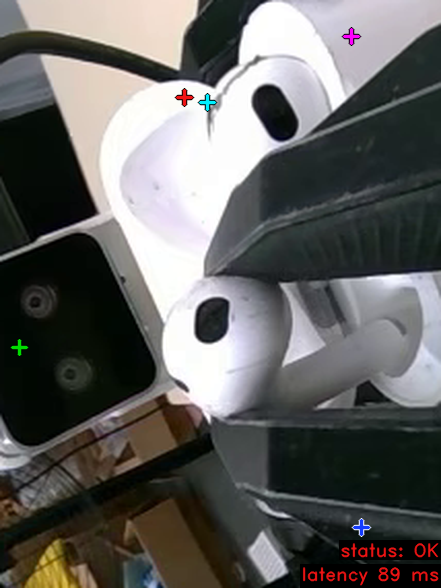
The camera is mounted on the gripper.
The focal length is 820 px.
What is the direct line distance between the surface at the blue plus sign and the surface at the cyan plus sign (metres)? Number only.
0.108
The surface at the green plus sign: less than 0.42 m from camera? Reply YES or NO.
YES.
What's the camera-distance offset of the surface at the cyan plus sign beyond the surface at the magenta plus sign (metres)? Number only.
0.029
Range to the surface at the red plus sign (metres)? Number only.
0.162
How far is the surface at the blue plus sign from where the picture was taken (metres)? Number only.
0.067
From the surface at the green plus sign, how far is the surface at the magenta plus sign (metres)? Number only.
0.089
